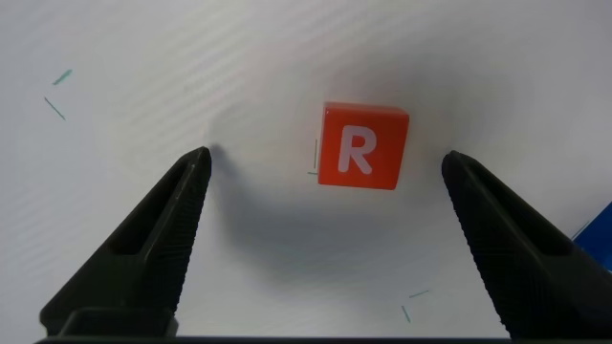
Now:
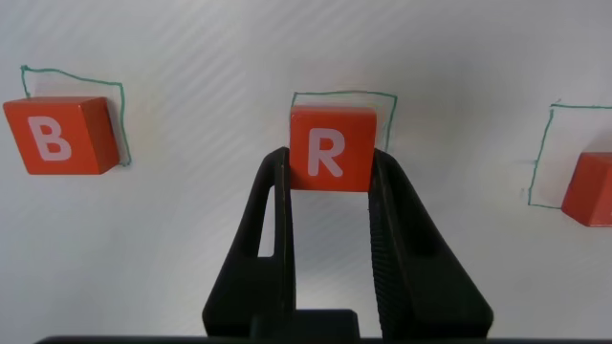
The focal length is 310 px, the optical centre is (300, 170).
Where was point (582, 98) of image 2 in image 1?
out of view
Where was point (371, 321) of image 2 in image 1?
out of view
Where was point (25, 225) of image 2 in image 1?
out of view
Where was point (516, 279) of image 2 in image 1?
out of view
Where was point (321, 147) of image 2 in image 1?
moved
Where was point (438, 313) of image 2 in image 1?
on the gripper
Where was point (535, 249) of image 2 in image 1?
out of view
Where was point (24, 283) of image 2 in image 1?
out of view
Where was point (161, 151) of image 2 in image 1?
out of view
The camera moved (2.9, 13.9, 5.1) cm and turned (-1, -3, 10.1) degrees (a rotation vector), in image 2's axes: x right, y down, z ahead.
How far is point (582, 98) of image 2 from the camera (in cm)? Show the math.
Match in image 1: out of view, so can't triangulate
Depth ≈ 12.3 cm
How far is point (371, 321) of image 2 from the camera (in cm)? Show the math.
Match in image 1: out of view, so can't triangulate
Depth ≈ 16.9 cm
